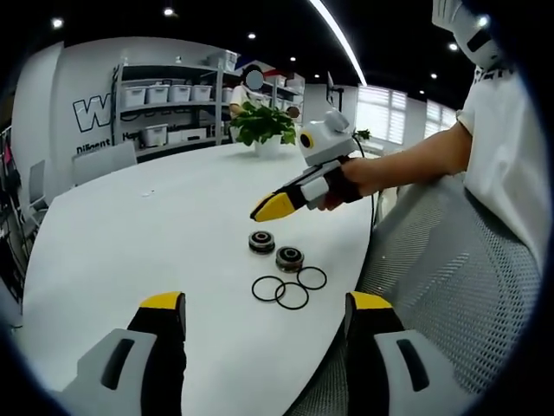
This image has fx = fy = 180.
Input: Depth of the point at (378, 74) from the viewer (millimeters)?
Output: In camera coordinates, the point at (378, 74) has a depth of 3385 mm.
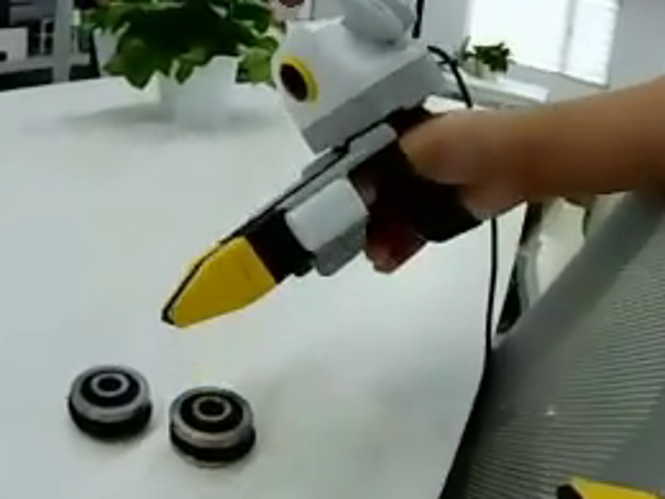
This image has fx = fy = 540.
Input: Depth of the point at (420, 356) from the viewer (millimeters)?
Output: In camera coordinates, the point at (420, 356) has a depth of 364 mm.
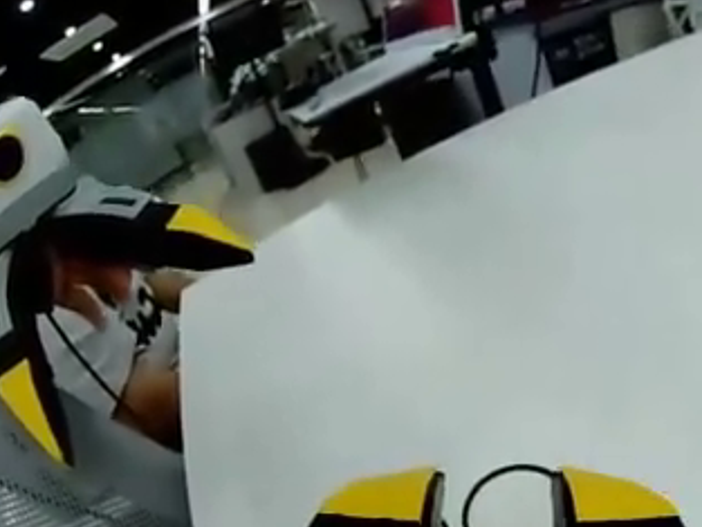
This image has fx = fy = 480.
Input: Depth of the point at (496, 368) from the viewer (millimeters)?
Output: In camera coordinates, the point at (496, 368) has a depth of 232 mm.
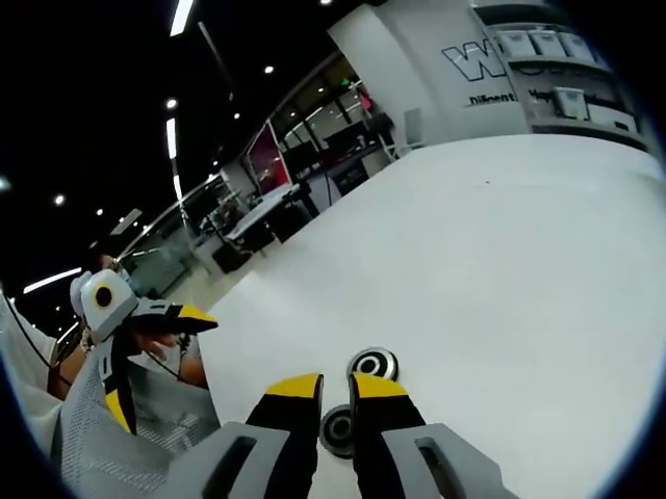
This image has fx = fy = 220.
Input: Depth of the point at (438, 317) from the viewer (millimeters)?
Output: In camera coordinates, the point at (438, 317) has a depth of 191 mm.
